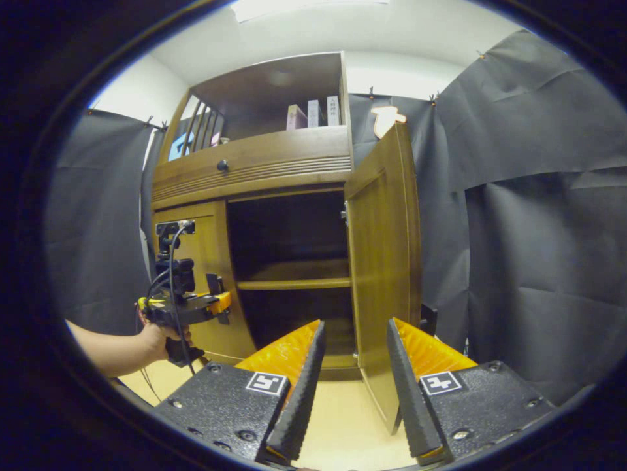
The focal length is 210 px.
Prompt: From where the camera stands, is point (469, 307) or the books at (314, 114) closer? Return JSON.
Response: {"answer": "books at (314, 114)"}

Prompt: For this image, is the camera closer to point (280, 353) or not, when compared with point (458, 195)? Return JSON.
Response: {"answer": true}

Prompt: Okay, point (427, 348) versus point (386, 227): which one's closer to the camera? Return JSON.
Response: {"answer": "point (427, 348)"}

